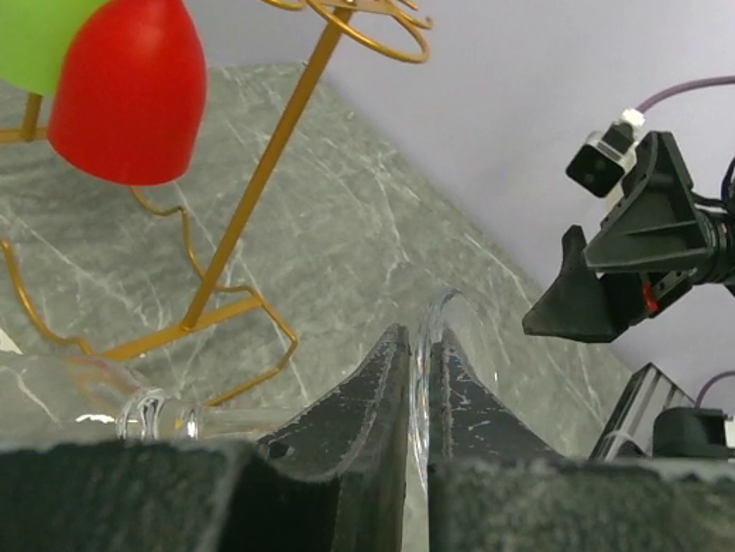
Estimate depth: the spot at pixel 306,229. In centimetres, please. 72.2 centimetres
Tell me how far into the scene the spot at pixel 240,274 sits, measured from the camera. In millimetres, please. 631 millimetres
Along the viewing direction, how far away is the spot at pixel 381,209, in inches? 32.3 inches
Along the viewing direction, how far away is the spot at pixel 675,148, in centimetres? 38.7 centimetres
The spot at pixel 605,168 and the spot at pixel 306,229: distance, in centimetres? 36.5 centimetres
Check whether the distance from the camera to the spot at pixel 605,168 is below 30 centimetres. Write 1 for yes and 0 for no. 0
